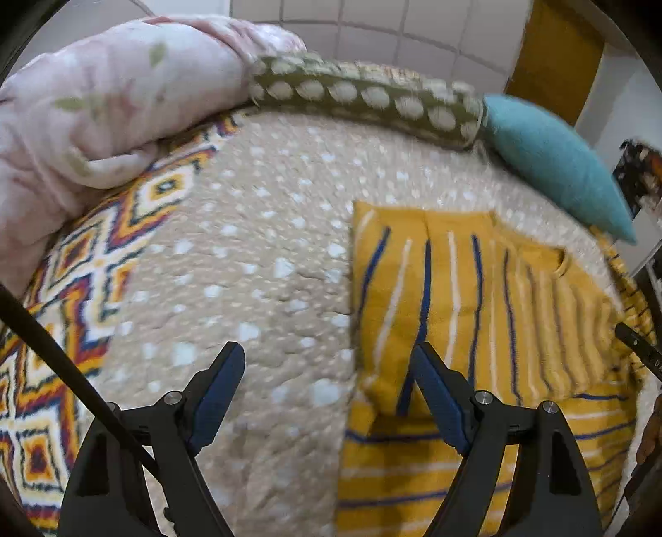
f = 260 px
Question: What's the camera depth reading for pixel [254, 186], in cm?
Answer: roughly 25.6 cm

Question: Pick the nearer of pixel [429, 427] and pixel [125, 229].
Answer: pixel [429, 427]

Question: From this vantage point, how far off is pixel [277, 134], in cm?
Answer: roughly 33.2 cm

Question: Find the distance between pixel [442, 269] and the camera. Give it in cm.
Answer: roughly 17.7 cm

Question: Say which is nearer to the lens: pixel [207, 124] or pixel [222, 156].
Answer: pixel [222, 156]

Question: Length of the straight line joining pixel [125, 229] and pixel [207, 124], in cm?
Answer: roughly 28.4 cm

Question: Between pixel [277, 134] and pixel [222, 156], how far is it, in cm?
Answer: roughly 9.1 cm

